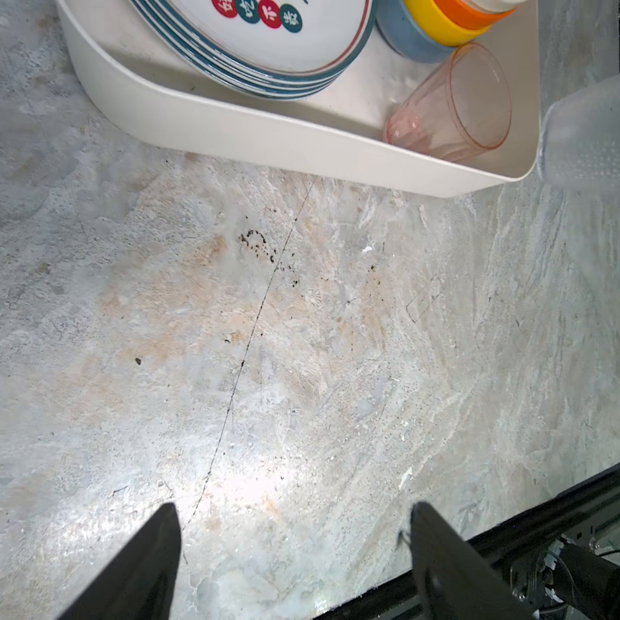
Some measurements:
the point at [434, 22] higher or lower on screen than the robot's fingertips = higher
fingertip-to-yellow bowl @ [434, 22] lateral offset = right 11.4 centimetres
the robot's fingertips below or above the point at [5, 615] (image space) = above
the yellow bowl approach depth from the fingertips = 27.8 centimetres
